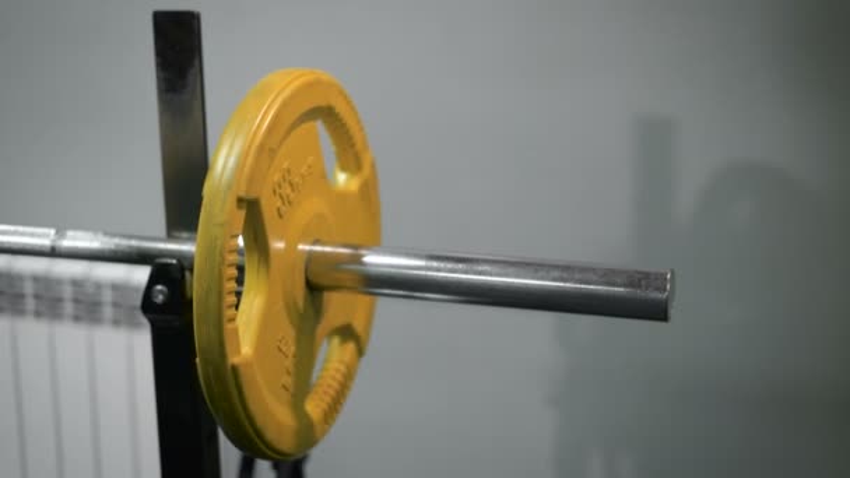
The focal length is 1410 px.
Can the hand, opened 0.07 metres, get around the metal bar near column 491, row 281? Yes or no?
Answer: Yes.
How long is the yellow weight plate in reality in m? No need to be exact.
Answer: 0.4 metres.
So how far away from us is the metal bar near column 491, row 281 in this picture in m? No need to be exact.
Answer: 1.3 metres.
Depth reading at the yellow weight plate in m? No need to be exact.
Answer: 1.3 metres.
